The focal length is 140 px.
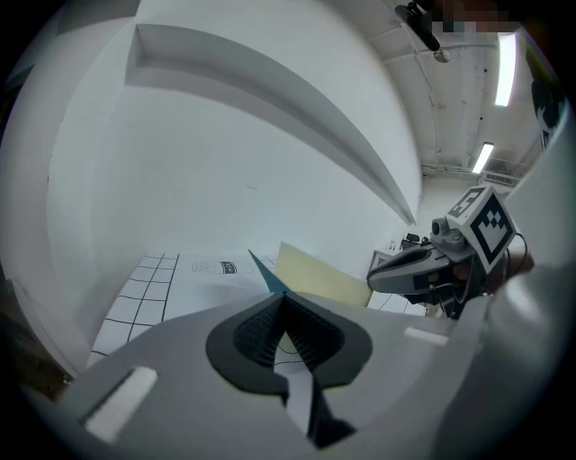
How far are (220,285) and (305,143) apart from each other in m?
0.690

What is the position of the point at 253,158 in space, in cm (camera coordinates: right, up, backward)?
(-12.9, 27.2, -48.6)

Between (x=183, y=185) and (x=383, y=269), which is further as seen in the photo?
(x=183, y=185)

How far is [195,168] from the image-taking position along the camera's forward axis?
38.4cm

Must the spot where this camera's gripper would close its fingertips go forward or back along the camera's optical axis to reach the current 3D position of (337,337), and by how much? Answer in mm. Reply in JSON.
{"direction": "back", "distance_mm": 60}

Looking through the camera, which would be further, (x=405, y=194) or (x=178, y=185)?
(x=405, y=194)

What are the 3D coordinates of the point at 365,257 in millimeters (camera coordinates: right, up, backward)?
(863, -319, -1341)

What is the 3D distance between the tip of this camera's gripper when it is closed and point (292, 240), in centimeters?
57.8

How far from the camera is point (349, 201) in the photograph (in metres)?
0.917

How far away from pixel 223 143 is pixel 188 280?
0.457 metres

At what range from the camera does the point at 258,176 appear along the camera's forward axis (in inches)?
20.34

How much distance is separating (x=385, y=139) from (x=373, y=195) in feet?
1.681

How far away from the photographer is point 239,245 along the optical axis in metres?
0.537

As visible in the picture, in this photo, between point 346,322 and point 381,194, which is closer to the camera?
point 346,322

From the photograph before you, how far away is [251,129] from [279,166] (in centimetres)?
18.9

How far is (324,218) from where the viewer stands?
0.794 metres

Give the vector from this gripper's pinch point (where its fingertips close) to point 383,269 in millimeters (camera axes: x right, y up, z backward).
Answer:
(127, -3, -51)

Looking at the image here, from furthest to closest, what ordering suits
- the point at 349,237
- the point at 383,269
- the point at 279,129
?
the point at 349,237, the point at 279,129, the point at 383,269

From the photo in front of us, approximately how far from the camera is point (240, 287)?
33.9 cm

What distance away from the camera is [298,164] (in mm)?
608

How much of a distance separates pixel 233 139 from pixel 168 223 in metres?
0.372

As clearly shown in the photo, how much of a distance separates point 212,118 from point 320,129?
21.36 inches

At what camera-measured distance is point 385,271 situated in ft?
0.479

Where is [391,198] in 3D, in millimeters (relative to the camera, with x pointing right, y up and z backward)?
(1351, 392, -1485)

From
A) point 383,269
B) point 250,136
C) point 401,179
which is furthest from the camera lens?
point 401,179

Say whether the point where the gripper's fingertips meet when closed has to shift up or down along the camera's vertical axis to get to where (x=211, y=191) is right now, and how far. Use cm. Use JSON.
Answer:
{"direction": "up", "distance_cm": 18.2}

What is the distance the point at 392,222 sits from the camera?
173.6 centimetres
